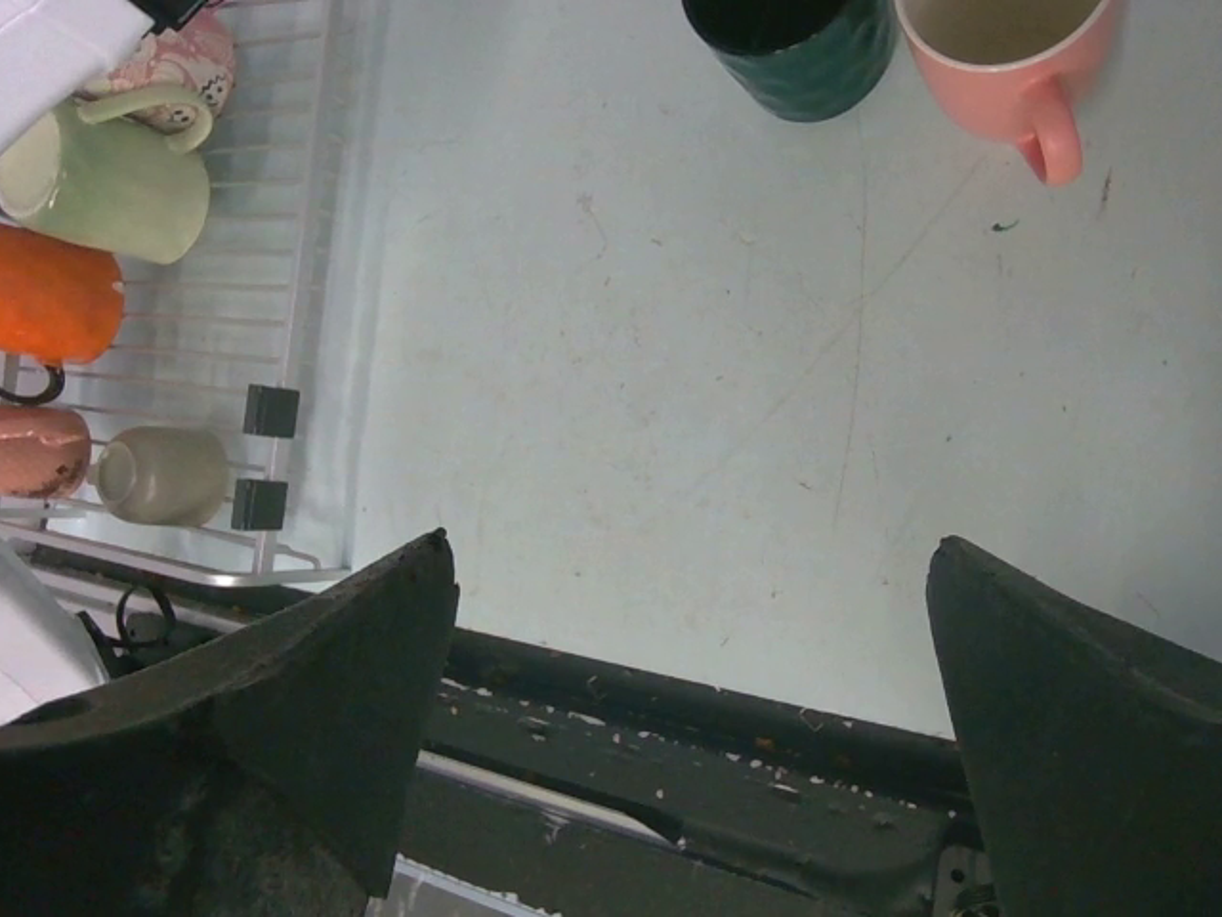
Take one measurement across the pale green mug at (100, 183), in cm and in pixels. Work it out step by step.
True size ≈ 9.8 cm
Edges: (86, 246), (122, 93)
Size in pixels = √((122 - 86)² + (246 - 93)²) = 157 px
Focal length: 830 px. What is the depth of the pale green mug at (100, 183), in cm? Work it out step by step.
Depth = focal length × true size / size in pixels = 830 × 9.8 / 157 = 51.8 cm
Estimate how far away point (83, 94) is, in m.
0.502
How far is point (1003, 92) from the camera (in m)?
0.320
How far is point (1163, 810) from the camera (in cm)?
7.5
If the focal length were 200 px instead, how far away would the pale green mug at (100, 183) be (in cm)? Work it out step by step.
Depth = focal length × true size / size in pixels = 200 × 9.8 / 157 = 12.5 cm
